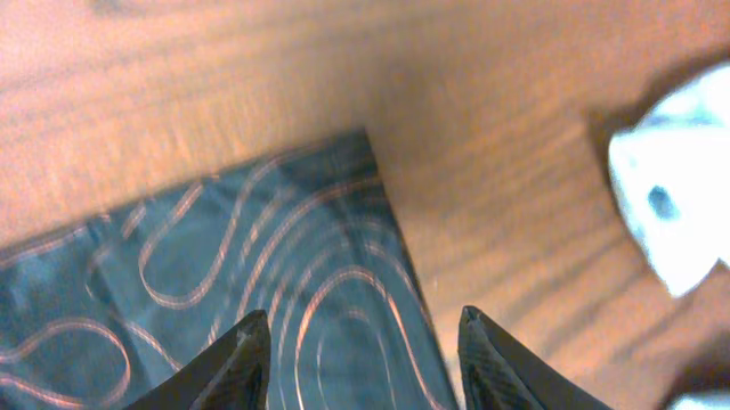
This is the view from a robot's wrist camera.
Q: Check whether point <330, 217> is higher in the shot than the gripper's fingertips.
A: yes
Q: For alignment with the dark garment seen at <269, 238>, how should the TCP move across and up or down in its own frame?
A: 4.7 centimeters to the left, then 2.2 centimeters down
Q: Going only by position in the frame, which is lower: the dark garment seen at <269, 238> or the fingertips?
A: the fingertips
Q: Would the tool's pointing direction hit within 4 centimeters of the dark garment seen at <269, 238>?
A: no
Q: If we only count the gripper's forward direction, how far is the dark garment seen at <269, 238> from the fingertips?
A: approx. 9.0 centimeters
